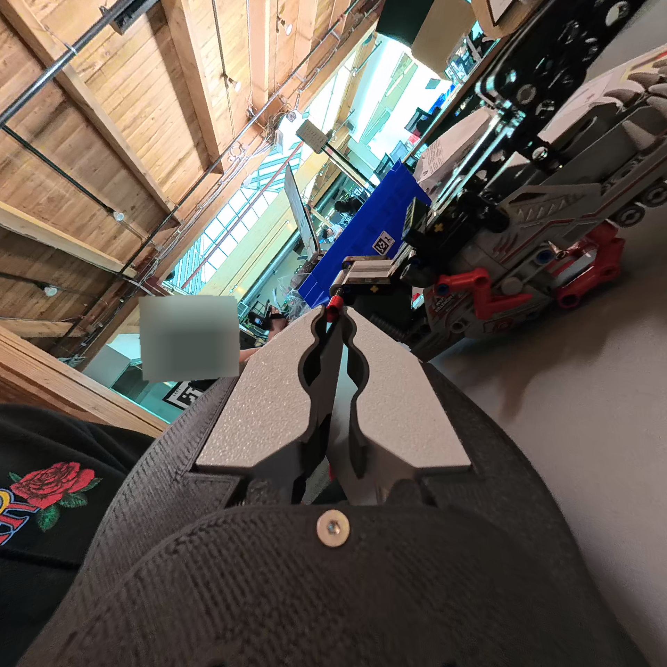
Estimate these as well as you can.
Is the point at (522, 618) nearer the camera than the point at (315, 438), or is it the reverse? the point at (522, 618)
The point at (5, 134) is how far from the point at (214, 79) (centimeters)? 262.7 cm
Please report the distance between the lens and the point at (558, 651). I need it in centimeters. 3.8 cm
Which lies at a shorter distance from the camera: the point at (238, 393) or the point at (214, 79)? the point at (238, 393)
